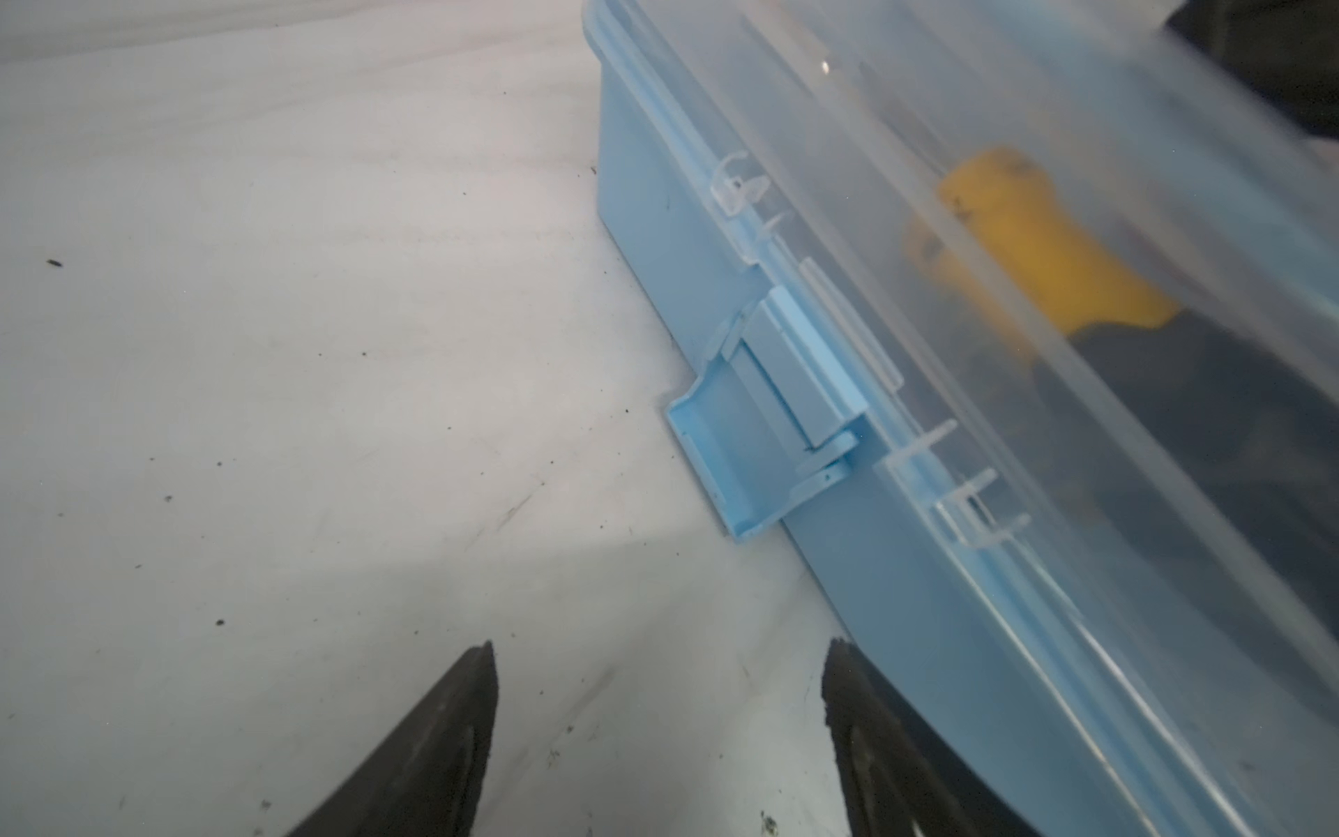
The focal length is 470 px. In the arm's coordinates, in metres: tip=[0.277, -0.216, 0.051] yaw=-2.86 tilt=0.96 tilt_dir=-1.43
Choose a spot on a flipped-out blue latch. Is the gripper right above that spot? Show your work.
Flipped-out blue latch: pixel (769, 411)
Spot straight below the gripper: (628, 676)
Offset right in the image: about 0.028 m
Offset up in the image: about 0.057 m
Image right, in the arm's axes = (cos(yaw), sin(yaw)) = (cos(-2.86), sin(-2.86)) = (-0.961, -0.278)
Image up, in the arm's axes = (-sin(yaw), cos(yaw)) = (0.278, -0.961)
Move = offset right * image right + offset up * image up = 0.028 * (-0.961, -0.278) + 0.057 * (0.278, -0.961) = (-0.011, -0.063) m
Goal = tip + move = (0.277, -0.216) + (-0.011, -0.063) = (0.266, -0.279) m
Distance to move = sqrt((-0.011)^2 + (-0.063)^2) = 0.064 m
Lined up (within 0.02 m)? 0.064 >= 0.02, so no
